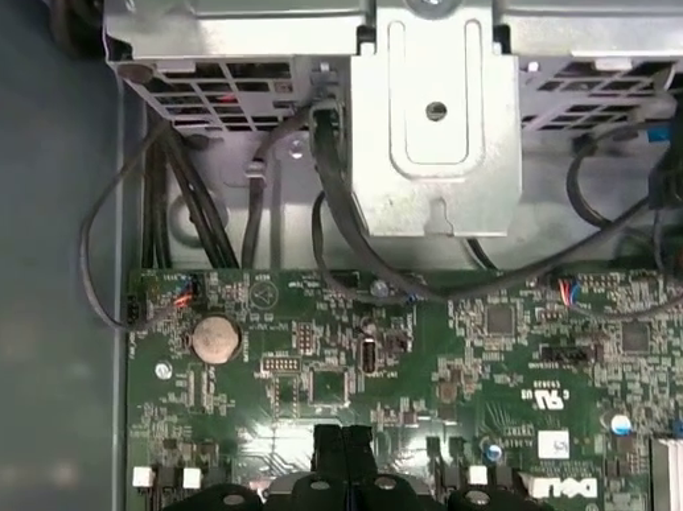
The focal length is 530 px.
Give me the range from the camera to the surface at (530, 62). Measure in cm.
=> 16.0 centimeters
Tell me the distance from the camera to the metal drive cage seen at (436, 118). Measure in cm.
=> 15.2 centimeters
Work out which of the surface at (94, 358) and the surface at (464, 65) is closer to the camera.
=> The surface at (464, 65)
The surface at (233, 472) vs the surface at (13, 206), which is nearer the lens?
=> The surface at (13, 206)
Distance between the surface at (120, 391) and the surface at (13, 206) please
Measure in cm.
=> 10.9 centimeters
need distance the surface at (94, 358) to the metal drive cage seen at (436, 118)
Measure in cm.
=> 15.3 centimeters
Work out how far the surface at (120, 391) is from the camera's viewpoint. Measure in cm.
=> 22.2 centimeters
